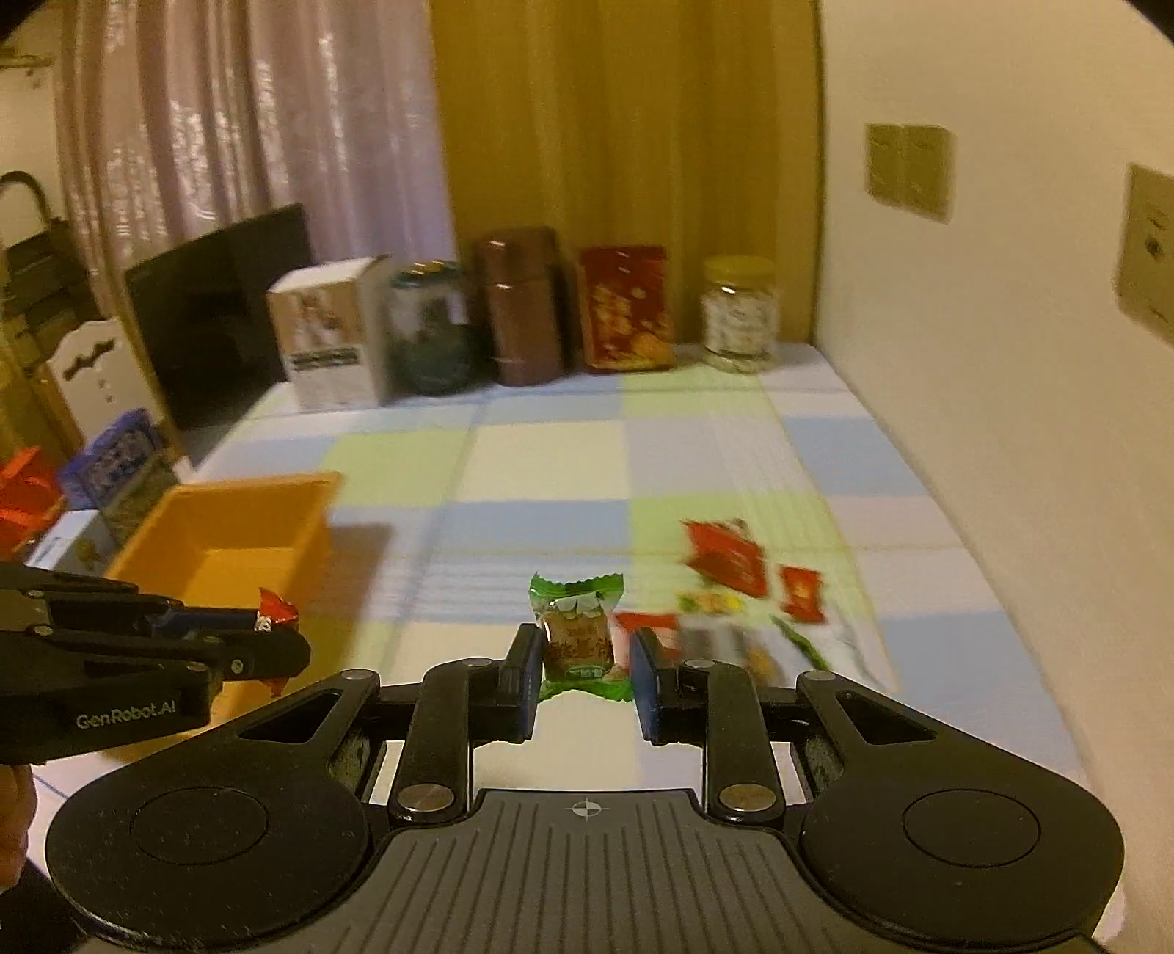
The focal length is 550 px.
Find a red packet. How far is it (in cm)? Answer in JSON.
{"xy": [800, 581], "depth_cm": 36.6}
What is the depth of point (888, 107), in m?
0.393
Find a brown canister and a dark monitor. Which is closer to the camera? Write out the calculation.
Brown canister: at (515, 260), depth ≈ 61.0 cm
Dark monitor: at (197, 299), depth ≈ 77.3 cm
Comparison: 61.0 < 77.3
Answer: brown canister
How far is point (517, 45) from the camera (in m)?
0.511
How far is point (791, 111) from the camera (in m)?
0.547
